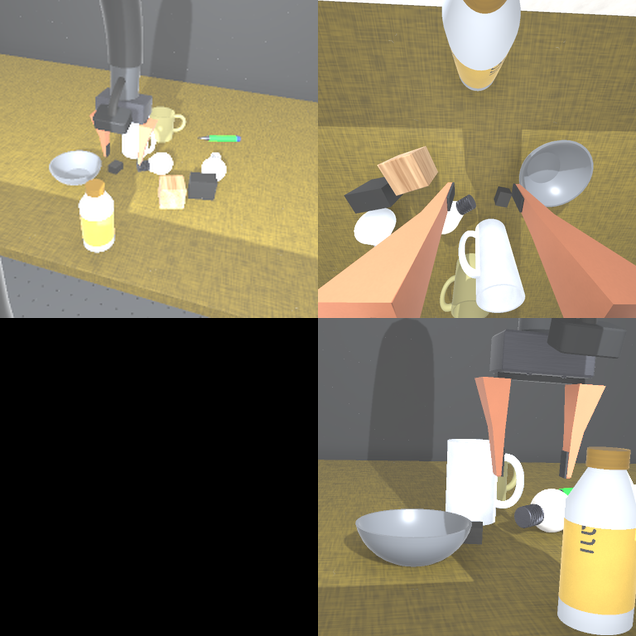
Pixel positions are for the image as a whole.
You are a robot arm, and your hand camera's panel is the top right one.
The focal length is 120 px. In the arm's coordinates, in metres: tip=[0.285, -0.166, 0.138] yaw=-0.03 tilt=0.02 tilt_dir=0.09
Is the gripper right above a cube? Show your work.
Cube: at (409, 171)
Spot straight below the gripper: (479, 162)
Gap right in the image ≈ -0.097 m
Gap up in the image ≈ 0.004 m
Image right, in the arm's axes = (cos(yaw), sin(yaw)) = (cos(-0.03), sin(-0.03)) = (1.000, -0.030)
Image up, in the arm's axes = (-sin(yaw), cos(yaw)) = (0.030, 1.000)
Move = gap right × image right + gap up × image up = -0.097 × (1.000, -0.030) + 0.004 × (0.030, 1.000) = (-0.097, 0.007) m
Target = tip + move = (0.285, -0.166) + (-0.097, 0.007) = (0.188, -0.159) m
Distance to move = √((-0.097)² + 0.007²) = 0.097 m
Lined up (within 0.02 m)? 0.097 ≥ 0.02, so no
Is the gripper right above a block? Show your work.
Block: at (502, 196)
Spot straight below the gripper: (479, 162)
Gap right in the image ≈ 0.043 m
Gap up in the image ≈ -0.058 m
Image right, in the arm's axes = (cos(yaw), sin(yaw)) = (cos(-0.03), sin(-0.03)) = (1.000, -0.030)
Image up, in the arm's axes = (-sin(yaw), cos(yaw)) = (0.030, 1.000)
Move = gap right × image right + gap up × image up = 0.043 × (1.000, -0.030) + (-0.058) × (0.030, 1.000) = (0.041, -0.059) m
Target = tip + move = (0.285, -0.166) + (0.041, -0.059) = (0.326, -0.225) m
Distance to move = √(0.041² + (-0.059)²) = 0.072 m
Lined up (within 0.02 m)? 0.072 ≥ 0.02, so no
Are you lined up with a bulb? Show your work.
Bulb: at (457, 213)
Spot straight below the gripper: (479, 162)
Gap right in the image ≈ -0.036 m
Gap up in the image ≈ -0.074 m
Image right, in the arm's axes = (cos(yaw), sin(yaw)) = (cos(-0.03), sin(-0.03)) = (1.000, -0.030)
Image up, in the arm's axes = (-sin(yaw), cos(yaw)) = (0.030, 1.000)
Move = gap right × image right + gap up × image up = -0.036 × (1.000, -0.030) + (-0.074) × (0.030, 1.000) = (-0.038, -0.073) m
Target = tip + move = (0.285, -0.166) + (-0.038, -0.073) = (0.247, -0.239) m
Distance to move = √((-0.038)² + (-0.073)²) = 0.082 m
Lined up (within 0.02 m)? 0.082 ≥ 0.02, so no
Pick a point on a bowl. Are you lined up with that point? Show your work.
Bowl: at (556, 172)
Spot straight below the gripper: (479, 162)
Gap right in the image ≈ 0.142 m
Gap up in the image ≈ -0.015 m
Image right, in the arm's axes = (cos(yaw), sin(yaw)) = (cos(-0.03), sin(-0.03)) = (1.000, -0.030)
Image up, in the arm's axes = (-sin(yaw), cos(yaw)) = (0.030, 1.000)
Move = gap right × image right + gap up × image up = 0.142 × (1.000, -0.030) + (-0.015) × (0.030, 1.000) = (0.142, -0.019) m
Target = tip + move = (0.285, -0.166) + (0.142, -0.019) = (0.427, -0.185) m
Distance to move = √(0.142² + (-0.019)²) = 0.143 m
Lined up (within 0.02 m)? 0.143 ≥ 0.02, so no
